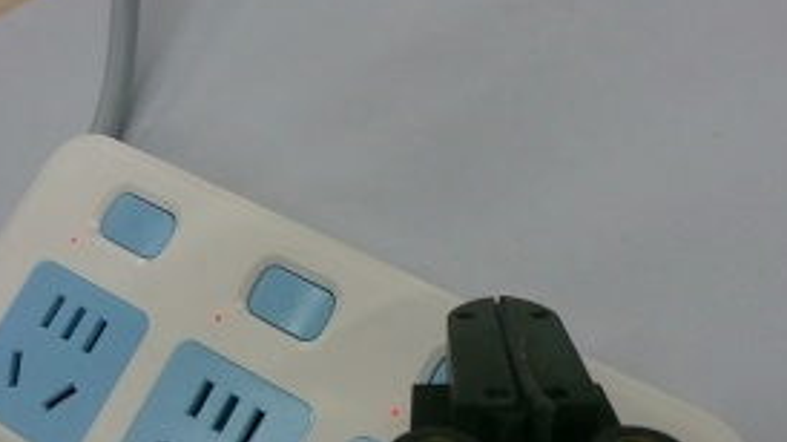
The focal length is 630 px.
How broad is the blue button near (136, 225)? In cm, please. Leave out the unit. 1.1
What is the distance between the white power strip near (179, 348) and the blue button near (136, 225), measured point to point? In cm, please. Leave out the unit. 3.1
